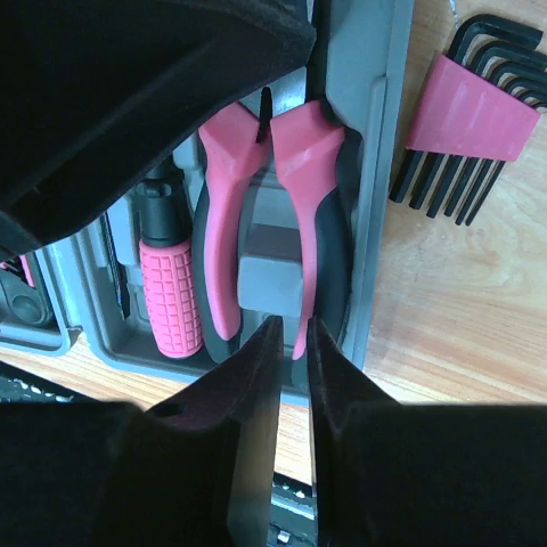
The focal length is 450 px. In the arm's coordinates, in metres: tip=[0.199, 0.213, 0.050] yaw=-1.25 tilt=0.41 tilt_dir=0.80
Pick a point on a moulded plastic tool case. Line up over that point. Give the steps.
Moulded plastic tool case: pixel (368, 29)
Where the gripper would land: (305, 301)
Offset right in the image ≈ 0.018 m
Offset up in the image ≈ 0.089 m
Image right, in the arm's axes = (cos(yaw), sin(yaw)) = (cos(-1.25), sin(-1.25)) = (0.315, -0.949)
Image up, in the arm's axes = (-sin(yaw), cos(yaw)) = (0.949, 0.315)
Move = offset right · image right + offset up · image up = 0.018 · (0.315, -0.949) + 0.089 · (0.949, 0.315) = (0.090, 0.011) m
Goal = tip + move = (0.199, 0.213) + (0.090, 0.011) = (0.289, 0.224) m
Distance to move = √(0.090² + 0.011²) = 0.091 m
Lined up to begin with (within 0.02 m)? 0.091 ≥ 0.02, so no
